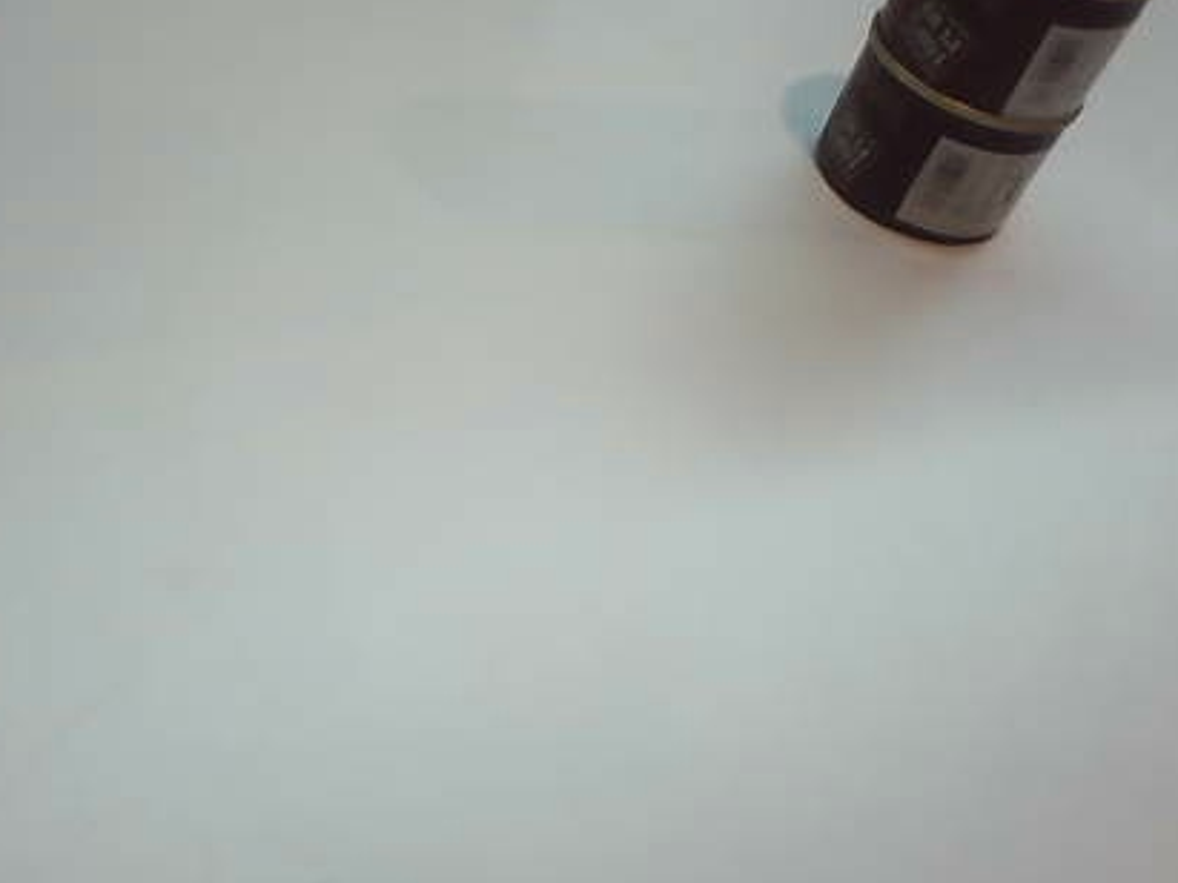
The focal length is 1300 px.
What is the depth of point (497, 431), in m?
0.248
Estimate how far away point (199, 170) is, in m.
0.281
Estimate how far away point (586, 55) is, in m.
0.349
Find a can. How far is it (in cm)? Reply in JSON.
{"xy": [927, 164], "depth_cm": 31.1}
